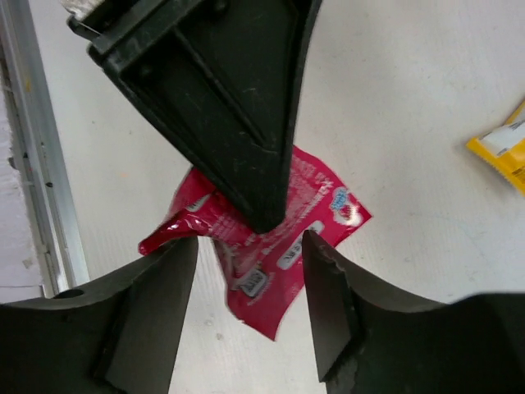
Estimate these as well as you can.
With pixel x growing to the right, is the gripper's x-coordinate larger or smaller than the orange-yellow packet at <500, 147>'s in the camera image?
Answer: smaller
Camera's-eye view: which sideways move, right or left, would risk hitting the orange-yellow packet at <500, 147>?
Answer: right
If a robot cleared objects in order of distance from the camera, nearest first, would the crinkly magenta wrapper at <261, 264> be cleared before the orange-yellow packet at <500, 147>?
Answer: yes
